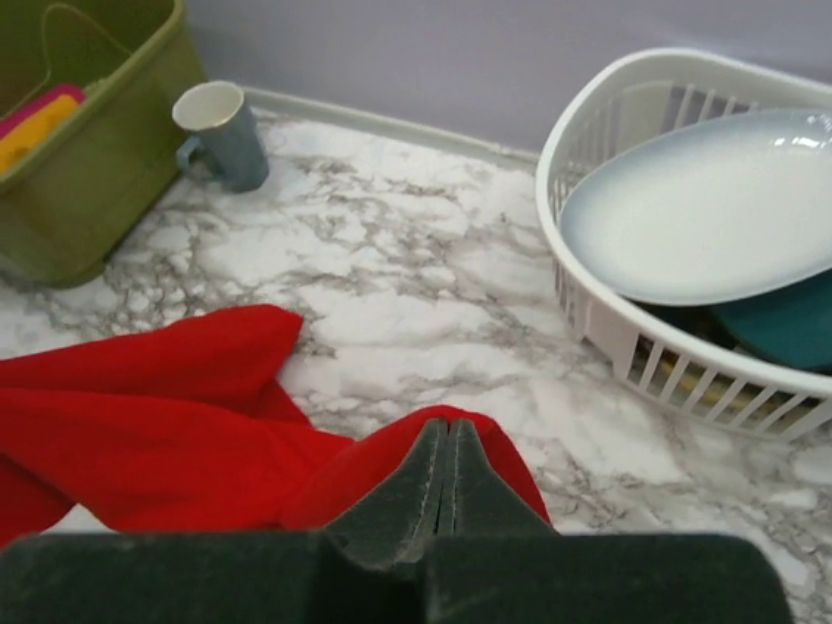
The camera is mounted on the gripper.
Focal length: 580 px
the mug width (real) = 3.9 inches.
